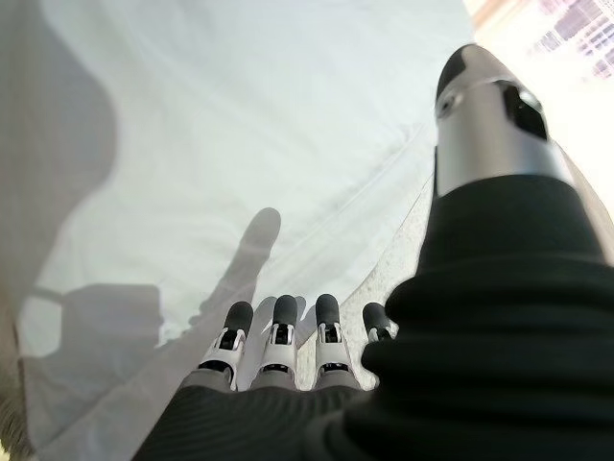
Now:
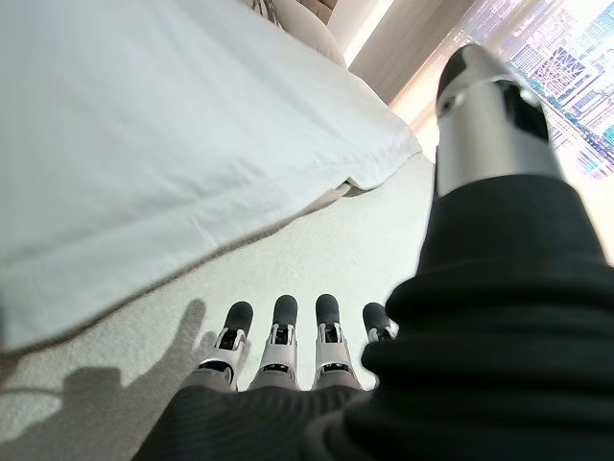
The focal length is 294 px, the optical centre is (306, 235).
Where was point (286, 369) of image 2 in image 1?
on the gripper
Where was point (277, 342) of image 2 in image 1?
on the gripper
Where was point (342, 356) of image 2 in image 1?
on the gripper
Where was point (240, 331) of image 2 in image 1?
on the gripper
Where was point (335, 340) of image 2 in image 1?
on the gripper
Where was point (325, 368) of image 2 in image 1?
on the gripper
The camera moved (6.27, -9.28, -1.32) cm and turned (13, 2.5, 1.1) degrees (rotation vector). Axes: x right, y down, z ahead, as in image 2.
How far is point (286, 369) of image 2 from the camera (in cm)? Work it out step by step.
Match in image 1: it moves with the camera, so can't triangulate
Estimated depth ≈ 10.2 cm
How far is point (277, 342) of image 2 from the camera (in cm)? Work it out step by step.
Match in image 1: it moves with the camera, so can't triangulate
Estimated depth ≈ 11.5 cm
